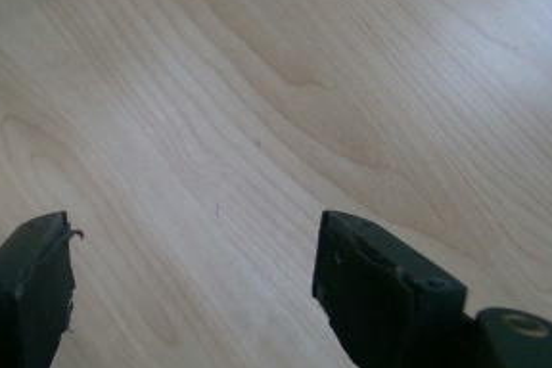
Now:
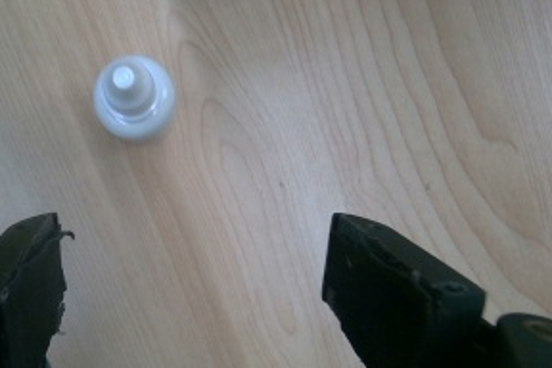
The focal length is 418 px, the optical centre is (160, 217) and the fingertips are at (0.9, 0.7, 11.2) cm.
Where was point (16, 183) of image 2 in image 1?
out of view
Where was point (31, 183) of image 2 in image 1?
out of view
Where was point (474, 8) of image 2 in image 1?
out of view
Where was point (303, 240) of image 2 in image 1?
[153, 235]
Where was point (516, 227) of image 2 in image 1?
[359, 159]
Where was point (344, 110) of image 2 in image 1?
[148, 92]
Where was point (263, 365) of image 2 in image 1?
out of view
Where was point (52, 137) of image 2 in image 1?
out of view
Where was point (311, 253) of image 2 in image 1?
[165, 247]
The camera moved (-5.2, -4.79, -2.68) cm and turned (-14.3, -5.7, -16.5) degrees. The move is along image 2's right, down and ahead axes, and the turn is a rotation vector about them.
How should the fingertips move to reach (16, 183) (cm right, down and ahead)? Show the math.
In image 1: out of view, so can't triangulate
Depth by eye ≈ 20.6 cm
Right of the camera = (x − centre x) × depth ÷ focal length = (16 − 160) × 20.6 ÷ 418 = -7.1 cm
Down from the camera = (y − centre y) × depth ÷ focal length = (183 − 217) × 20.6 ÷ 418 = -1.7 cm
Offset = (right, down, depth) − fingertips = (-7.1, -1.7, 20.6) − (0.9, 0.7, 11.2) = (-8.0, -2.4, 9.4) cm
Is that point where the fingertips would close? no
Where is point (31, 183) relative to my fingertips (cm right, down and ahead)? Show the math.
In image 1: out of view, so can't triangulate
Depth by eye ≈ 20.5 cm
Right of the camera = (x − centre x) × depth ÷ focal length = (31 − 160) × 20.5 ÷ 418 = -6.3 cm
Down from the camera = (y − centre y) × depth ÷ focal length = (183 − 217) × 20.5 ÷ 418 = -1.7 cm
Offset = (right, down, depth) − fingertips = (-6.3, -1.7, 20.5) − (0.9, 0.7, 11.2) = (-7.2, -2.4, 9.3) cm
Is that point where the fingertips would close? no
